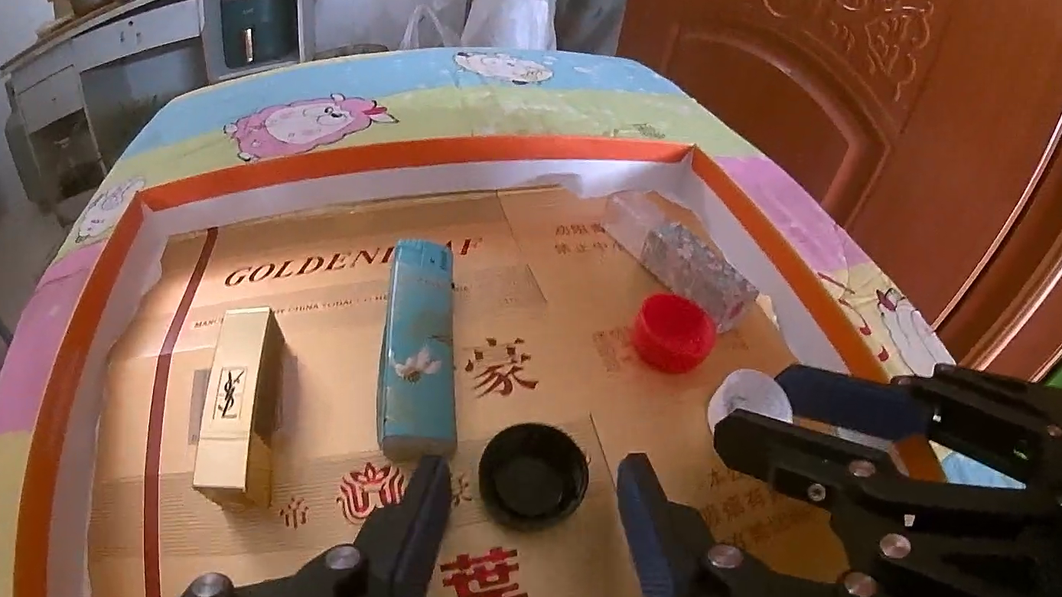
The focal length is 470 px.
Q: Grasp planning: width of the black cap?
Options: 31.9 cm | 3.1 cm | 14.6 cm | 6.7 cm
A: 3.1 cm
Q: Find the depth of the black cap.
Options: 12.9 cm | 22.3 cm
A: 12.9 cm
